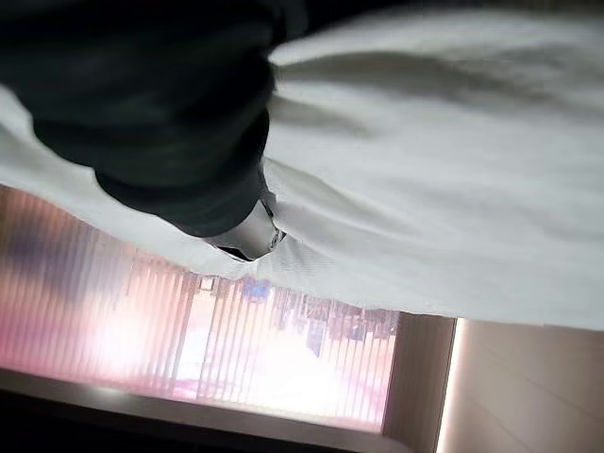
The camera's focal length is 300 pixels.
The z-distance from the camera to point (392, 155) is 9.9 cm.
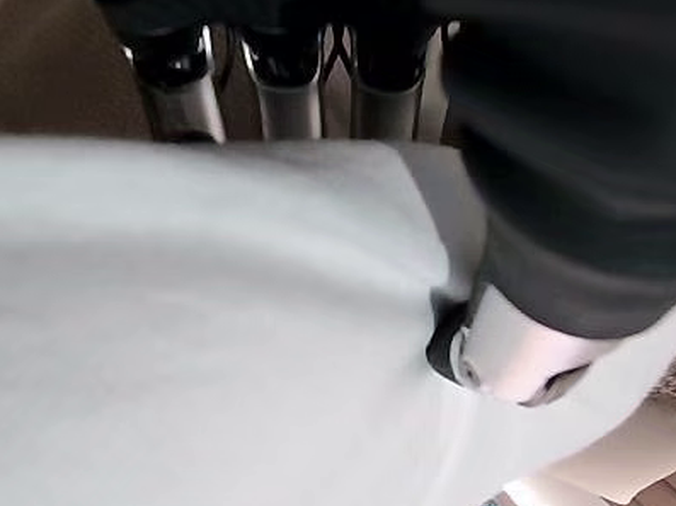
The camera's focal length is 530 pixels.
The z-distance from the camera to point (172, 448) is 10.0 cm.
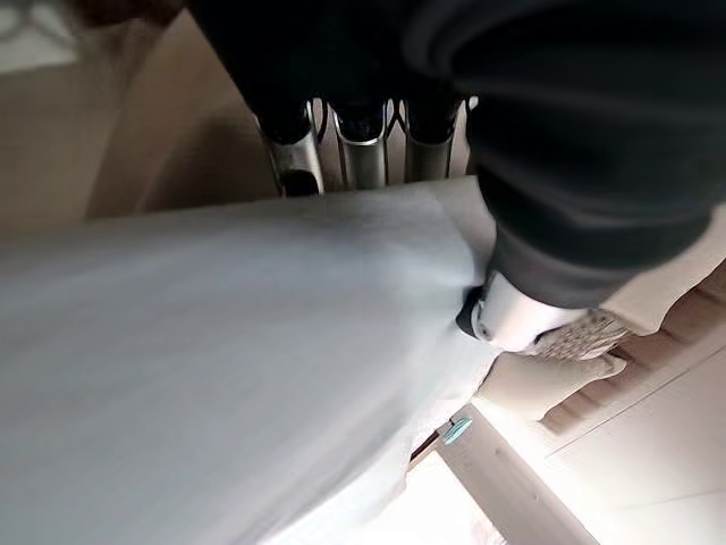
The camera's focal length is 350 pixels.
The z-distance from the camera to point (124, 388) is 9.9 cm.
